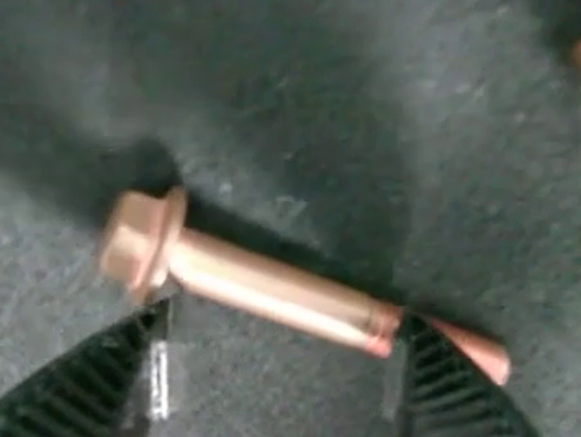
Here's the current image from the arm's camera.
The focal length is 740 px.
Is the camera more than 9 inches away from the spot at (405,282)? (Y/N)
N.
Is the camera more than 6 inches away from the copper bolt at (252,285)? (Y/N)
N.
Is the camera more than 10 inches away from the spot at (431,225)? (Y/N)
N.
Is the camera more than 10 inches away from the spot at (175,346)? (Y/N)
N.
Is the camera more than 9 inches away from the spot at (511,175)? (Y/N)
N.
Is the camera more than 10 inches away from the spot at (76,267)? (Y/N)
N.
